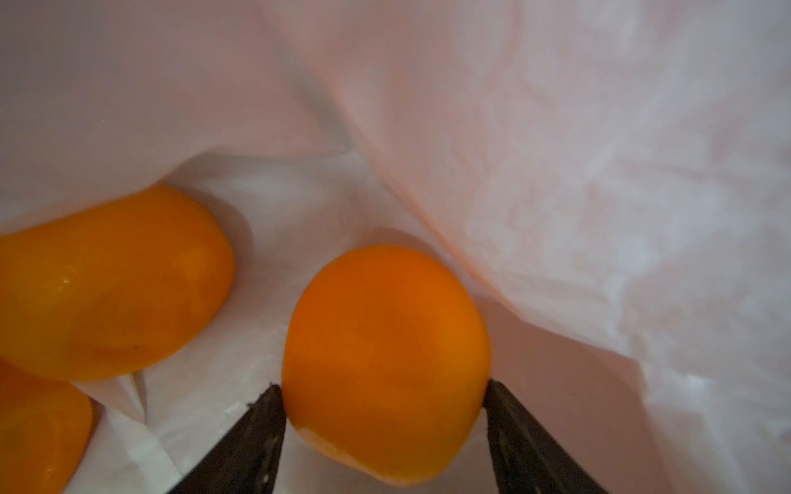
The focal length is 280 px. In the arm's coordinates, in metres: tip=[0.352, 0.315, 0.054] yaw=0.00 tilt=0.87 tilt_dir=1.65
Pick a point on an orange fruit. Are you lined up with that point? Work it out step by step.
Orange fruit: at (388, 355)
Going straight down, the gripper lands at: (383, 397)
Gap right in the picture ≈ 0.003 m
Gap up in the picture ≈ 0.011 m
Picture right, in the arm's axes = (cos(yaw), sin(yaw)) = (cos(0.00), sin(0.00)) = (1.000, 0.000)
Picture up, in the arm's axes = (-sin(yaw), cos(yaw)) = (0.000, 1.000)
Move = gap right · picture right + gap up · picture up = 0.003 · (1.000, 0.000) + 0.011 · (0.000, 1.000) = (0.003, 0.011) m
Goal = tip + move = (0.352, 0.315) + (0.003, 0.011) = (0.355, 0.326) m
Distance to move = √(0.003² + 0.011²) = 0.011 m
Lined up (within 0.02 m)? 0.011 < 0.02, so yes
